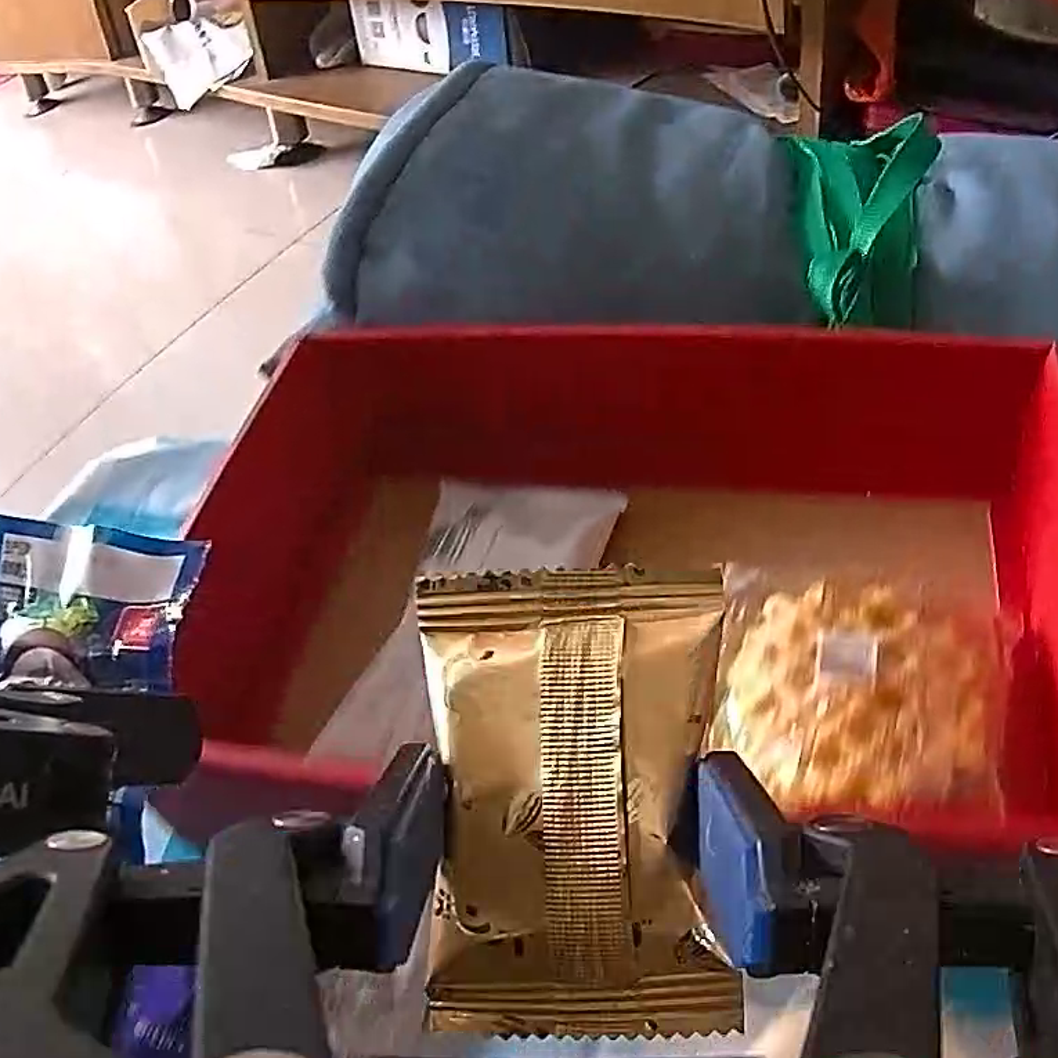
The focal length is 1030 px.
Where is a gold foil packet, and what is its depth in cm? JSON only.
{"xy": [573, 686], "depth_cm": 14.6}
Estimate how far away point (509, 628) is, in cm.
15.1
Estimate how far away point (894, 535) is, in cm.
36.5
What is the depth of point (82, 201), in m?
1.32
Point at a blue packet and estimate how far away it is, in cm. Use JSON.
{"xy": [97, 599], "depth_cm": 21.8}
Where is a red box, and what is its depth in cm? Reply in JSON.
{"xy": [704, 412], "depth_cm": 37.3}
